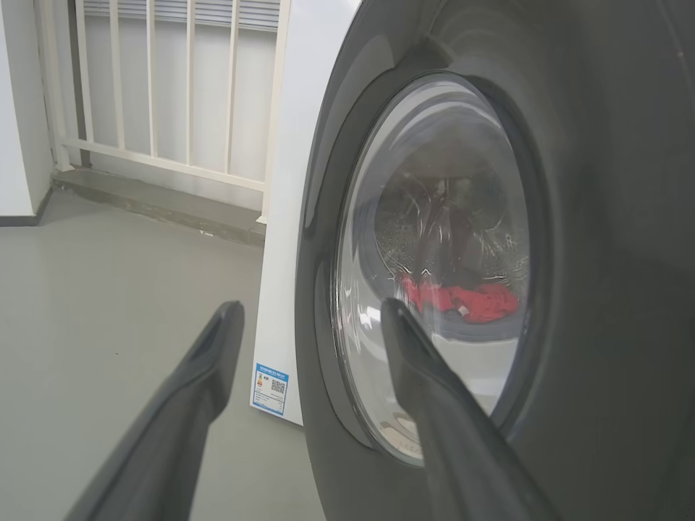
[request] what is distance of the white railing @ (190, 94) to the camera
Measure in mm.
[reply] The white railing @ (190, 94) is at a depth of 1161 millimetres.
[request] distance camera the spot at (292, 133)
Measure in mm.
[reply] The spot at (292, 133) sits 456 millimetres from the camera.
[request] Give me the range from the camera to the spot at (17, 467). Measure in mm.
[reply] The camera sees the spot at (17, 467) at a depth of 491 millimetres.
[request] How far is the white railing @ (190, 94) away from the spot at (222, 43)? Measure in mm.
[reply] Measured point to point, the white railing @ (190, 94) and the spot at (222, 43) are 209 millimetres apart.
[request] Is the spot at (135, 89) or is the spot at (129, 205) the farther one from the camera?
[reply] Of the pair the spot at (135, 89) and the spot at (129, 205), the one farther out is the spot at (129, 205).
[request] I'm trying to tell which is farther from the camera, the spot at (244, 233) or the spot at (222, 43).
[reply] In this photo, of the spot at (244, 233) and the spot at (222, 43), the more distant one is the spot at (244, 233).
[request] Check: the spot at (127, 111) nearer than 860 millimetres to camera?
[reply] Nope.
[request] What is the distance between the spot at (244, 233) and the spot at (129, 205), measured point to point? Measure in mm.
[reply] Going straight from the spot at (244, 233) to the spot at (129, 205) covers 547 millimetres.
